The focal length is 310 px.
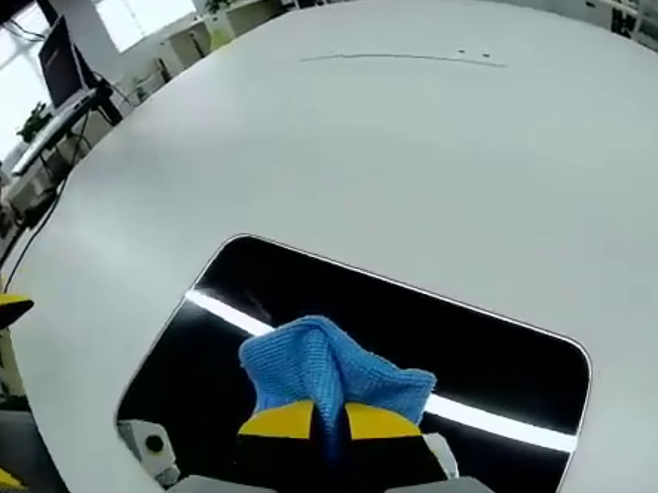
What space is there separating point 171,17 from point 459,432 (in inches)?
208.72

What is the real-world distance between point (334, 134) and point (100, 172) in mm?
405

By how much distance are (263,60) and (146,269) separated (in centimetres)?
46.8

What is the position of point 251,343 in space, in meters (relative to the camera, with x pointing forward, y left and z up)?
(0.123, 0.032, -0.041)

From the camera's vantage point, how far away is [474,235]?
0.574ft

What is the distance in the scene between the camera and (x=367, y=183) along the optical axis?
0.729 ft

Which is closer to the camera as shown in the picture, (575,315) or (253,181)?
(575,315)

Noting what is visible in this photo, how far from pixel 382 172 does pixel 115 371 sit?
245 mm

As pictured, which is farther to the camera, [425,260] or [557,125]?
[557,125]

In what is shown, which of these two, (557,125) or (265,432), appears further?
(557,125)

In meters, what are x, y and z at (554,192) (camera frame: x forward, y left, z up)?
(0.180, -0.163, 0.041)

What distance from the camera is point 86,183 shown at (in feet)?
1.324

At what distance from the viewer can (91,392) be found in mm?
163

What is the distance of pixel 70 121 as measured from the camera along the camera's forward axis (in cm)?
50.1

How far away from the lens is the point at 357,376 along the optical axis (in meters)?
0.107

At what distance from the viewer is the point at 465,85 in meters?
0.292

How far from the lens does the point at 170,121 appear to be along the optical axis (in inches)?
17.04

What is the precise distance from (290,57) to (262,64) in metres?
0.055

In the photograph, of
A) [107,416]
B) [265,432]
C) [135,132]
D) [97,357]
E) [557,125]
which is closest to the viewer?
[265,432]

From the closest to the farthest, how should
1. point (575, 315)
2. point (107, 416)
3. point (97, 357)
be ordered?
point (575, 315) → point (107, 416) → point (97, 357)

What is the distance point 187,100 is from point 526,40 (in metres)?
0.622

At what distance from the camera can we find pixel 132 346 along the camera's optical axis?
18.0 centimetres

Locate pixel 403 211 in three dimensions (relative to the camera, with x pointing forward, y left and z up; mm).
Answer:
(198, -48, 23)
